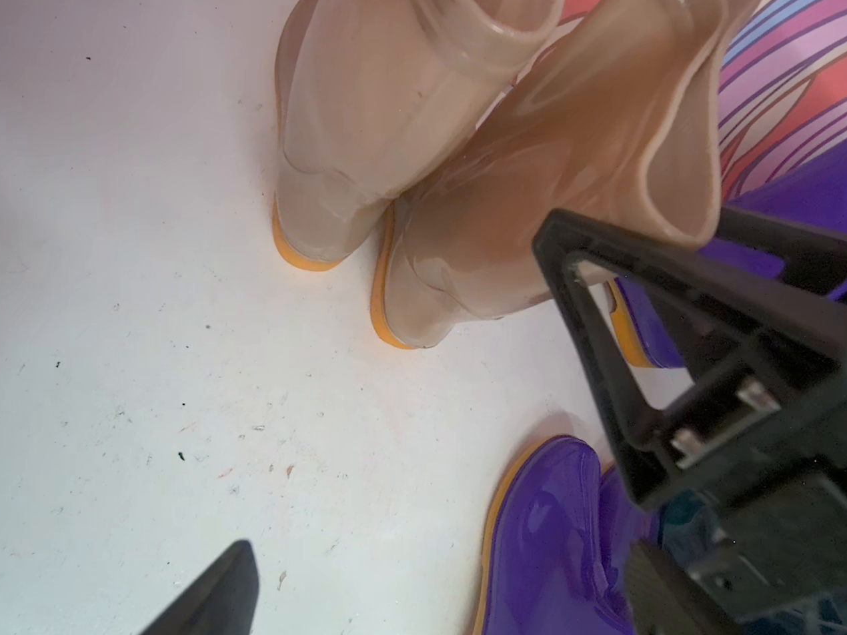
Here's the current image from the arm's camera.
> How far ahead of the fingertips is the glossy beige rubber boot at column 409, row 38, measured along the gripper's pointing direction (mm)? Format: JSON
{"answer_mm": 101}
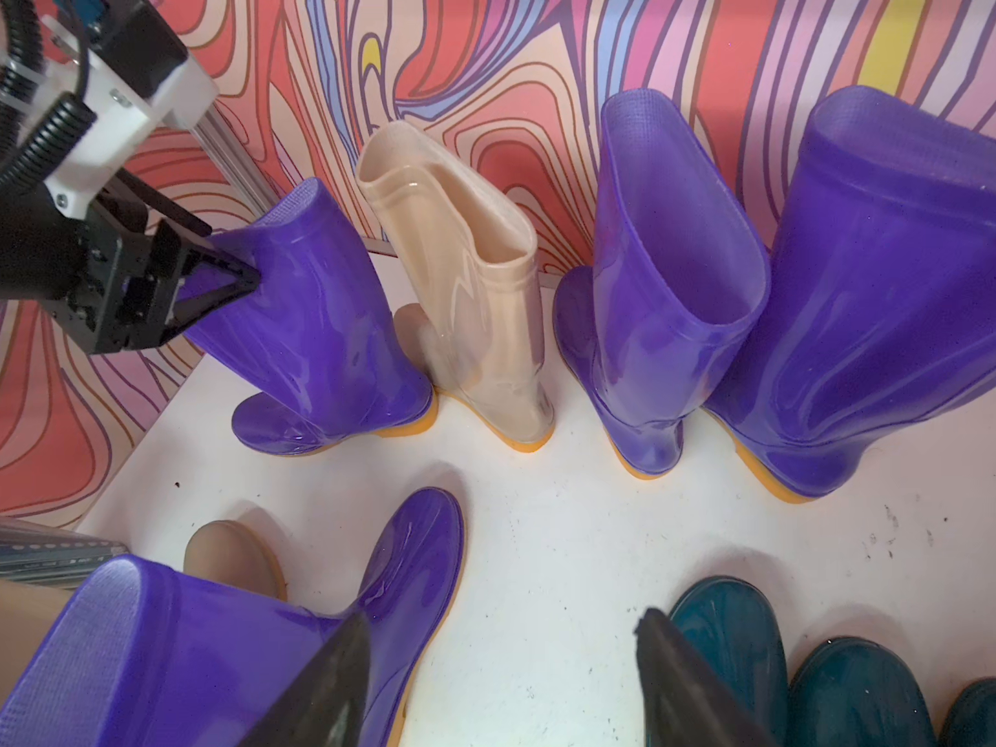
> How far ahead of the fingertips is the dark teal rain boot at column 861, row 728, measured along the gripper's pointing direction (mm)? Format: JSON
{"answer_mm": 94}
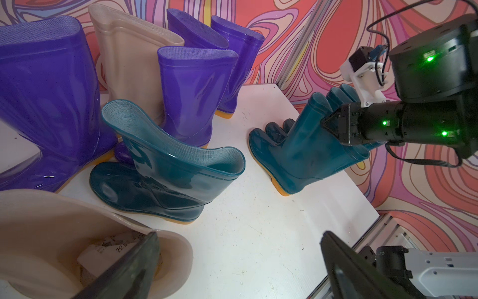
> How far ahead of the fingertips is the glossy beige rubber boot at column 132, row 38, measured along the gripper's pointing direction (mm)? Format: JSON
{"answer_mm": 300}
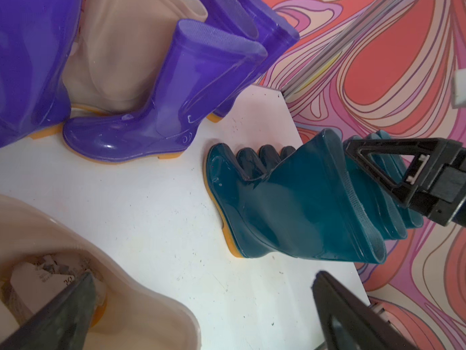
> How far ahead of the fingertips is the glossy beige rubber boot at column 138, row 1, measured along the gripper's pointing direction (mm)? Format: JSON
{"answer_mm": 298}
